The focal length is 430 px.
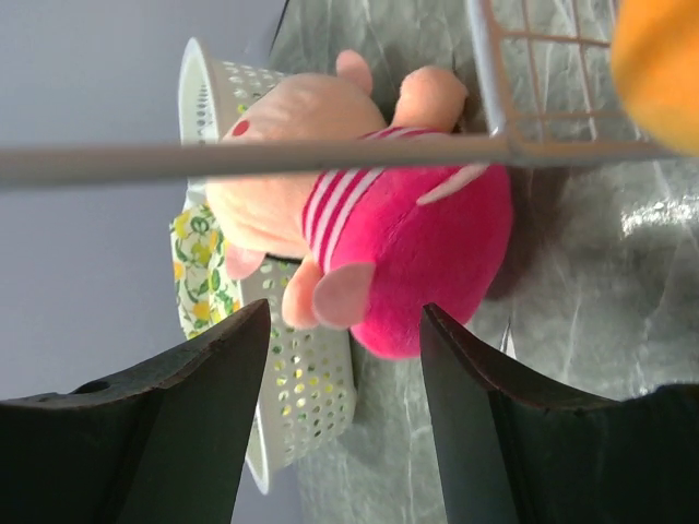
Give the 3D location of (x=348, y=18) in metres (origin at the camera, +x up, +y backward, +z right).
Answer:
(0.154, -0.271, -0.006)

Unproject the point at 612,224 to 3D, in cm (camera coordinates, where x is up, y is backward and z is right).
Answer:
(1.2, -13.8, 8.2)

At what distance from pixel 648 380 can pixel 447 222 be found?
8.1cm

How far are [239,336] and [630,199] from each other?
0.405 feet

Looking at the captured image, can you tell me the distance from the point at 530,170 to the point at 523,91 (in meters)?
0.030

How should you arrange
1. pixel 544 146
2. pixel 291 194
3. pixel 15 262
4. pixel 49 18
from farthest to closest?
1. pixel 15 262
2. pixel 49 18
3. pixel 291 194
4. pixel 544 146

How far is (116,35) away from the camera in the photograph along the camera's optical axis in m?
0.374

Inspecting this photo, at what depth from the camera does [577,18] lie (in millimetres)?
136

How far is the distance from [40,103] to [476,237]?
504 millimetres

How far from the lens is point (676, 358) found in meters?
0.127

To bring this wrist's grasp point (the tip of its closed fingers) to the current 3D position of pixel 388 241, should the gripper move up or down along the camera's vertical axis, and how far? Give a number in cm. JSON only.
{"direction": "up", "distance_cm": 2.5}

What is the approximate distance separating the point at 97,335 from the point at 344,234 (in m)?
0.567

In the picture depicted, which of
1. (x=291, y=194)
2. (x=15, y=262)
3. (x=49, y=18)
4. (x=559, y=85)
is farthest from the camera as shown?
(x=15, y=262)

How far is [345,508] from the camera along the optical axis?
17.23 inches

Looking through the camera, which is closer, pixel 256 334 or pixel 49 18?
pixel 256 334

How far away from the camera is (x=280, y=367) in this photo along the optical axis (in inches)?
11.88

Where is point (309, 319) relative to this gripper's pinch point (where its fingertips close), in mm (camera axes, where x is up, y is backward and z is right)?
(-8, -43, -16)

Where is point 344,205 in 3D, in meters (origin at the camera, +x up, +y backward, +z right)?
(0.021, -0.168, -0.005)

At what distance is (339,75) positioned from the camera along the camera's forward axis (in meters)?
0.230

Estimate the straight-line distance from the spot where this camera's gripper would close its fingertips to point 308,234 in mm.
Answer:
56

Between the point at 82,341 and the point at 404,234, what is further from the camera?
the point at 82,341

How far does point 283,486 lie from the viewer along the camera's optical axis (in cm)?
65.3

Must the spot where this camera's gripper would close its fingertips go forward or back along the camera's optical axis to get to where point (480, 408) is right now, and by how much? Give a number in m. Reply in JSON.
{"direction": "back", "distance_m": 0.075}

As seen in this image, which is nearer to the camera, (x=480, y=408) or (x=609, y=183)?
(x=480, y=408)

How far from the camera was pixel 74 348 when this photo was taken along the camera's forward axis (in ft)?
1.890

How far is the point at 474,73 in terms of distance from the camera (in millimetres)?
182

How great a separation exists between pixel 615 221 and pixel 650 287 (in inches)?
0.91
